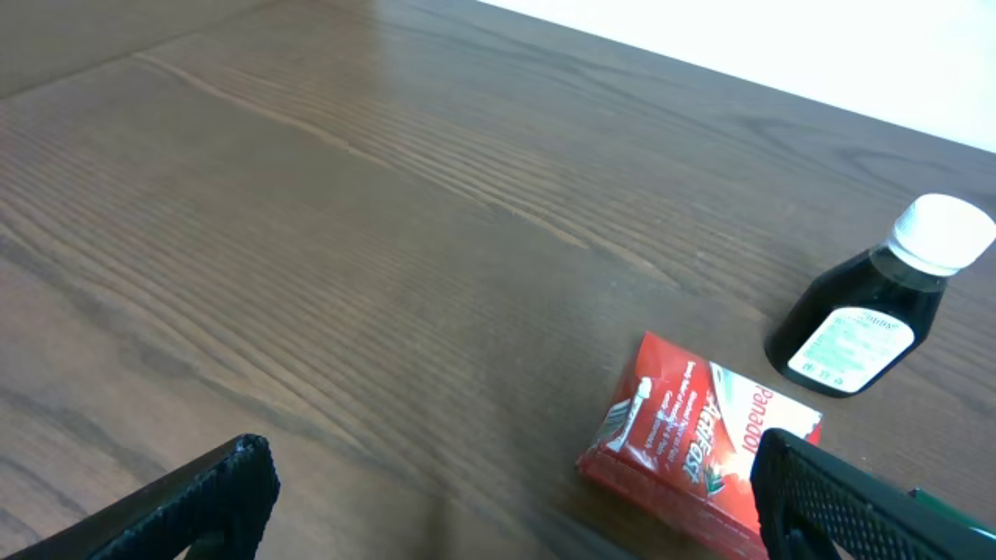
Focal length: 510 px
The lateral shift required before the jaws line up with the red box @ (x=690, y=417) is 8.1 cm right.
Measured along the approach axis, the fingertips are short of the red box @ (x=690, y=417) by 9.7 cm.
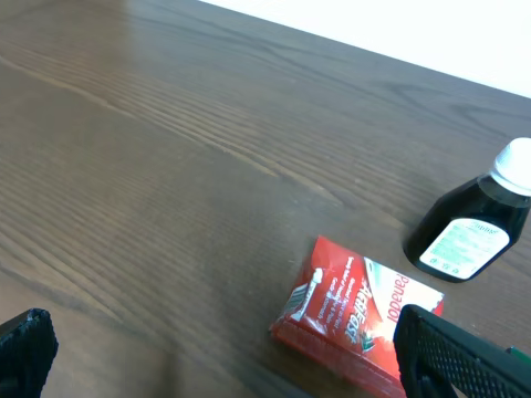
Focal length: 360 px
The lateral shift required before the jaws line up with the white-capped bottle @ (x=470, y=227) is 16.6 cm right.
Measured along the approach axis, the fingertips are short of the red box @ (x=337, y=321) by 8.4 cm.
